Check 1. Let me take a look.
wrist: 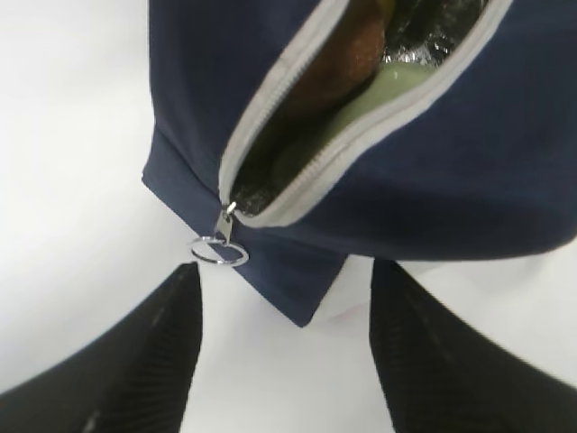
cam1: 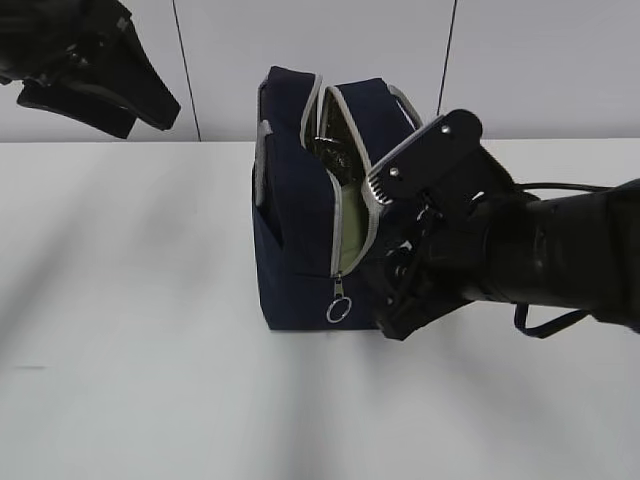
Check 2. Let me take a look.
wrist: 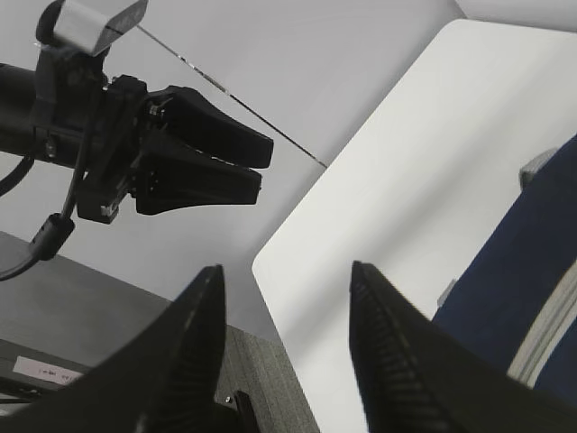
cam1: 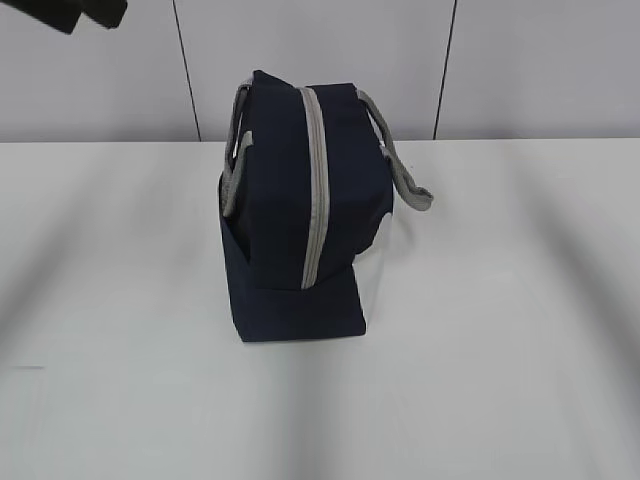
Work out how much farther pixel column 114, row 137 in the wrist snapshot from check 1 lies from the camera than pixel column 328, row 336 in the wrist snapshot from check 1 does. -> 1.7in behind.
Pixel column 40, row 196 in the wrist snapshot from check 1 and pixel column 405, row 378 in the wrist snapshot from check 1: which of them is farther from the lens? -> It's pixel column 40, row 196 in the wrist snapshot from check 1.
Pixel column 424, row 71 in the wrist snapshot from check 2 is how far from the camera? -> Depth: 32.1in.
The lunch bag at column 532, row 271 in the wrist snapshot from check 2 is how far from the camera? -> That's 9.6in.
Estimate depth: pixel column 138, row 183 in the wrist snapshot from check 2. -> I'd estimate 11.2in.
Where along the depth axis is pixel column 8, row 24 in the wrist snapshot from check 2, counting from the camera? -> Roughly 25.2in from the viewpoint.
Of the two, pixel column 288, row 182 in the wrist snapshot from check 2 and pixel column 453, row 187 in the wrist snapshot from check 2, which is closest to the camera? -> Pixel column 453, row 187 in the wrist snapshot from check 2 is the nearer one.
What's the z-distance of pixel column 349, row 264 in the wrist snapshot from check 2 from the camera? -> Its depth is about 27.7in.
